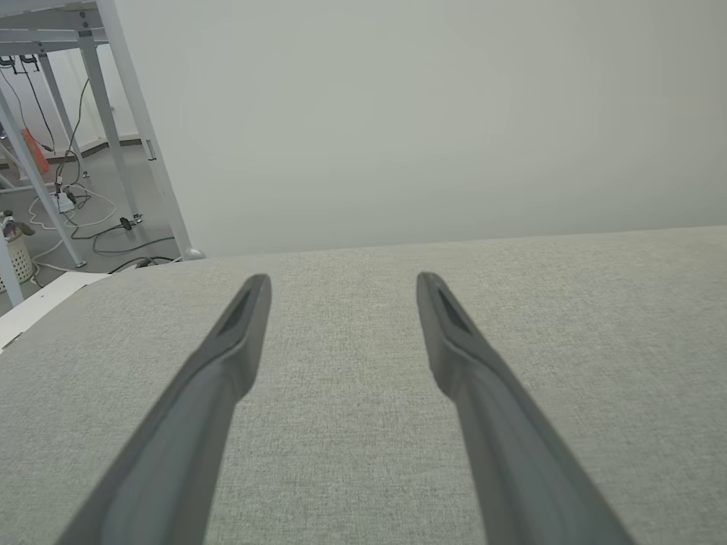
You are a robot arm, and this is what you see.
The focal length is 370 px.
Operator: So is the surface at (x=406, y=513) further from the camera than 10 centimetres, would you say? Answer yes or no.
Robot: yes
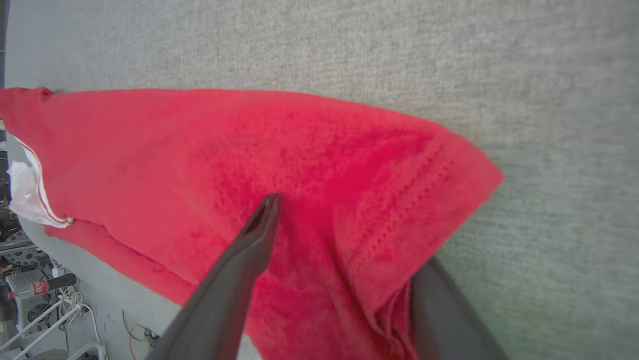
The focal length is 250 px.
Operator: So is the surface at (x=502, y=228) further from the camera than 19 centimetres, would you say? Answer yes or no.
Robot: no
